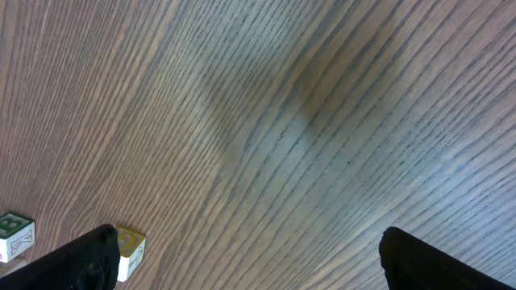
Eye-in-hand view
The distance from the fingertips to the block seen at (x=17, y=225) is 29 centimeters.
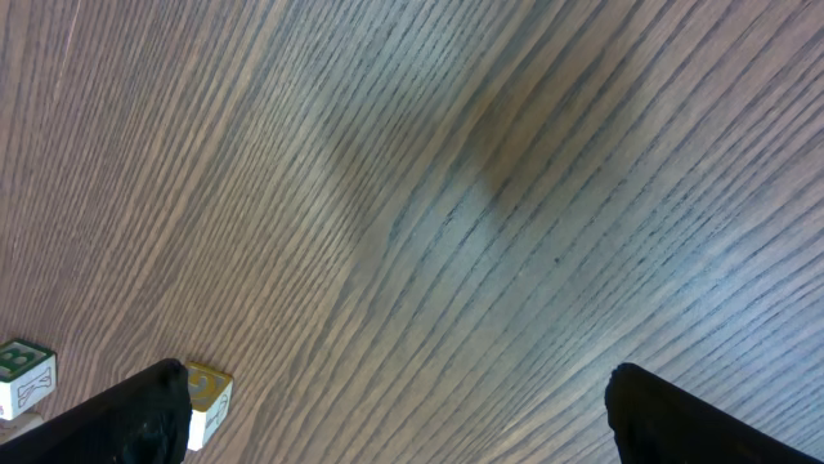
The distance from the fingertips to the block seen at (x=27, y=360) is 29 centimeters.
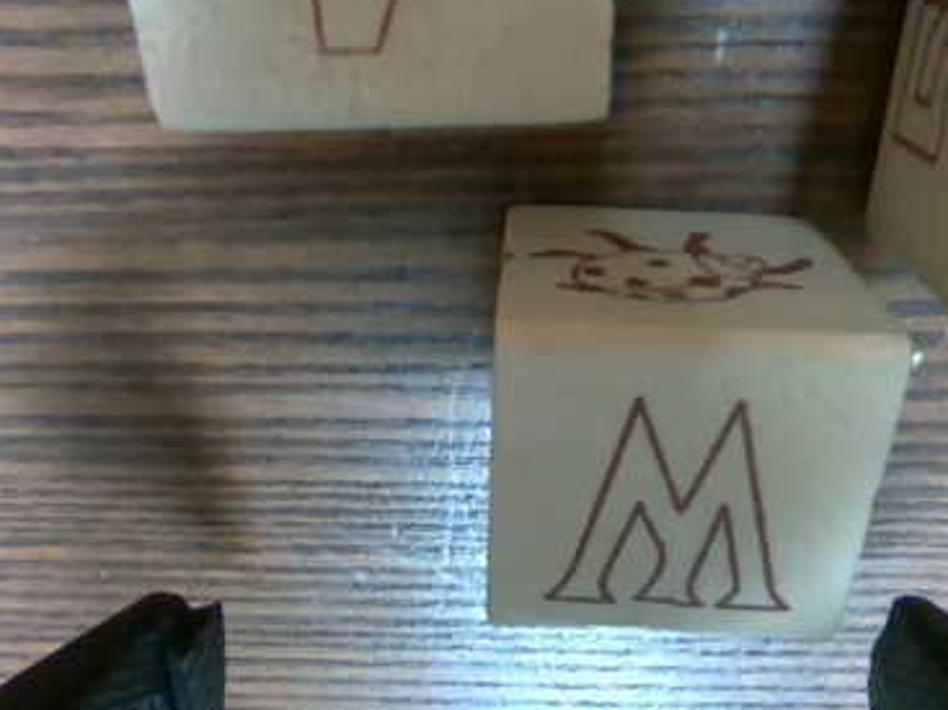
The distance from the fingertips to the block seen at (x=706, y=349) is 5 centimeters.
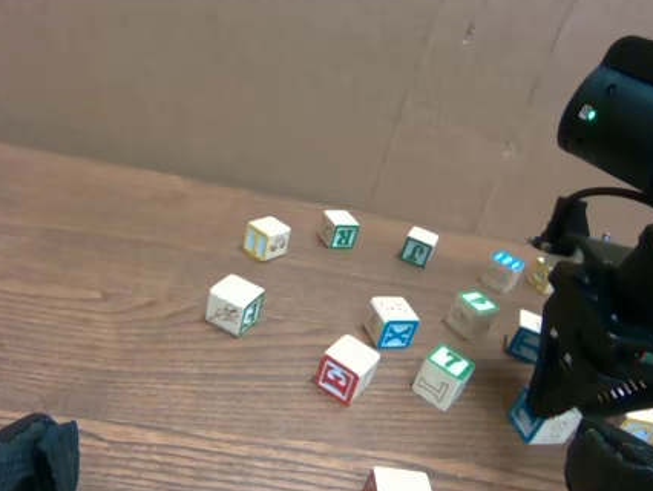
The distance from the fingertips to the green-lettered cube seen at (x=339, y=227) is 43 centimeters.
